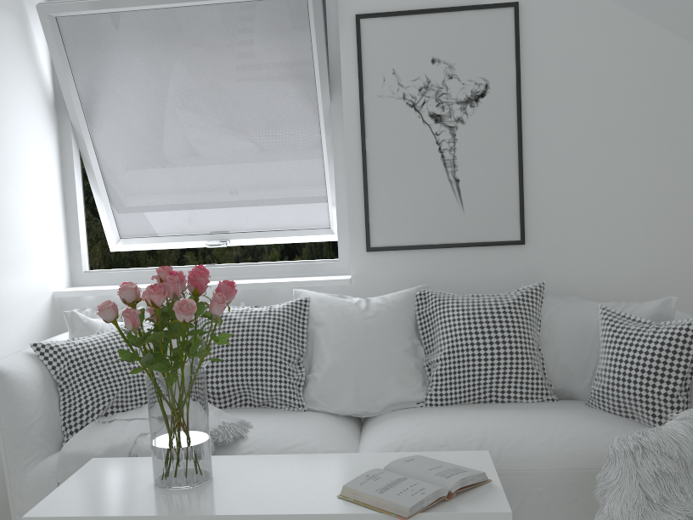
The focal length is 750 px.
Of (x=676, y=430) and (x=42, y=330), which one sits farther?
(x=42, y=330)

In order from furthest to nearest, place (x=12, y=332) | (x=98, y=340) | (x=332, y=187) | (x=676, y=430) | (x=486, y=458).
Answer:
(x=332, y=187) → (x=12, y=332) → (x=98, y=340) → (x=486, y=458) → (x=676, y=430)

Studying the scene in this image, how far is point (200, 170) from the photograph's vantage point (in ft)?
12.7

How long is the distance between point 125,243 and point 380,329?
5.80 ft

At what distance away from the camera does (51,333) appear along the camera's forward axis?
3511mm

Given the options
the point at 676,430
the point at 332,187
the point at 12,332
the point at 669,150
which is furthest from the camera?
the point at 332,187

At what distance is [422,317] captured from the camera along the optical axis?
10.2ft

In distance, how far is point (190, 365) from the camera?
2052 mm

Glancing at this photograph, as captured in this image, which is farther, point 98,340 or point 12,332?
point 12,332

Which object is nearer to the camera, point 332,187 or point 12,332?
point 12,332

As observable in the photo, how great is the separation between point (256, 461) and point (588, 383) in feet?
4.61

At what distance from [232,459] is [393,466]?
1.70ft

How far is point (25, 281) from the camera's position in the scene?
329 cm

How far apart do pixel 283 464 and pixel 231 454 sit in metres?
0.48

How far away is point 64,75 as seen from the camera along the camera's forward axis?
3.57 metres

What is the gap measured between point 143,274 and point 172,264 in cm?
439

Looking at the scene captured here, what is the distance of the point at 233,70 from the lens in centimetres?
357

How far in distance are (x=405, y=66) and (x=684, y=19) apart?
1159 millimetres

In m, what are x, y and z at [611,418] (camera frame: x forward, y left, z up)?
(2.68, -0.94, -0.56)

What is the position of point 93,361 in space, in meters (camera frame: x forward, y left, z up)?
(2.87, 0.98, -0.39)

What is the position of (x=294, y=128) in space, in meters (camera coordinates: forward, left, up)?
(3.73, 0.26, 0.65)

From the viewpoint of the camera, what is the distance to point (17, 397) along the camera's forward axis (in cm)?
262

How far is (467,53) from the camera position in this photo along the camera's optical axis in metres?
3.42
